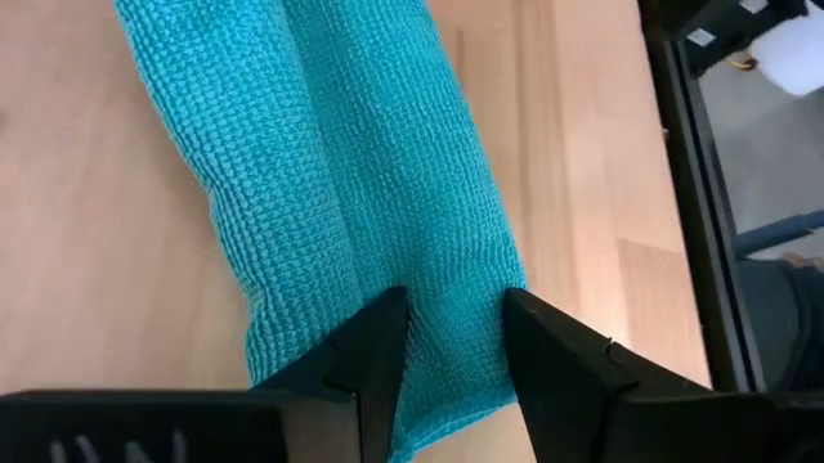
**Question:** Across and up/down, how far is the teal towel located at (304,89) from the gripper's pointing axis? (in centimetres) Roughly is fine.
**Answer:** The gripper should go 4 cm left and 5 cm up.

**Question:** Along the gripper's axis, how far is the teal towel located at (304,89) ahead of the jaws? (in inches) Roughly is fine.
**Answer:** Approx. 1 in.

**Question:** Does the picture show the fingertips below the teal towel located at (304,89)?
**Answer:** Yes.

